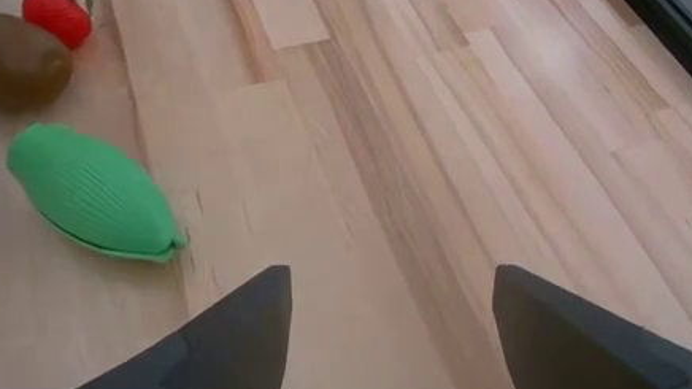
<question>I'm wondering whether the bumpy green pod at (92,191) is less wide than 110 millimetres. Yes or no?</question>
<answer>Yes.</answer>
<question>The bumpy green pod at (92,191), length end to end? Give it in millimetres. Roughly is fine.</question>
<answer>92 millimetres.</answer>
<question>If I'm looking through this camera, how far away is the bumpy green pod at (92,191)? Give it in millimetres. Roughly is fine.</question>
<answer>238 millimetres.</answer>
